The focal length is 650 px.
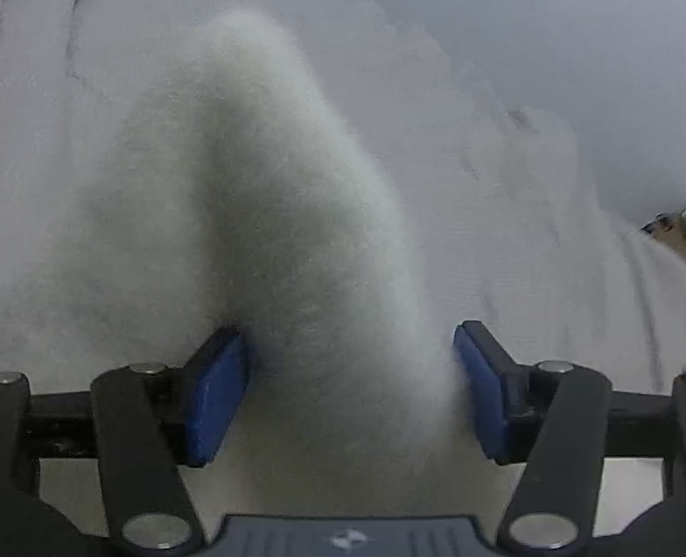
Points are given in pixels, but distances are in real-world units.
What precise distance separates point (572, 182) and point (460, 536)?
0.809 metres

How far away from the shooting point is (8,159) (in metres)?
0.314

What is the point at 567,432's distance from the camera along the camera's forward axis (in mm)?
86

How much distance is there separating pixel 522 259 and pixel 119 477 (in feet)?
1.893

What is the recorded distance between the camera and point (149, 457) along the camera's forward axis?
80 millimetres

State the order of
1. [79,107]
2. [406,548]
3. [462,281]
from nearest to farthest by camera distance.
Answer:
[406,548] < [79,107] < [462,281]

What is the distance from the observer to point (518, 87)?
1.296 meters

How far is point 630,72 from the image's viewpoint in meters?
1.194

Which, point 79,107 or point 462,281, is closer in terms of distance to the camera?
point 79,107

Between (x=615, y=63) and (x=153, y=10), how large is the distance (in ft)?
3.290

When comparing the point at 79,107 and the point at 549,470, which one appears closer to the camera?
the point at 549,470

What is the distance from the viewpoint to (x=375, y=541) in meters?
0.065

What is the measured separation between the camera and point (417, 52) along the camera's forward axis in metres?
0.813

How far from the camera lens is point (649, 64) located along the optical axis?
3.838 ft

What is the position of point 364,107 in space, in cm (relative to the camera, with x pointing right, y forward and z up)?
(2.1, 63.1, 16.7)

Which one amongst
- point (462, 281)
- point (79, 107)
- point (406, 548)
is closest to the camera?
point (406, 548)

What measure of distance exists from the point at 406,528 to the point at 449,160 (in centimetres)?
61.3

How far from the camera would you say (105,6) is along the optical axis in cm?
48.9

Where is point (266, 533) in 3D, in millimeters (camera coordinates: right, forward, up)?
(-8, 66, -27)

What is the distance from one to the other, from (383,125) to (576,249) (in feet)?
0.848

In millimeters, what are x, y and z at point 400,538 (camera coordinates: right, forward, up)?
(6, 66, -28)

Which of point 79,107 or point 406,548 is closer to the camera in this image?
point 406,548

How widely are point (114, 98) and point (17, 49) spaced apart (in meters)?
0.078
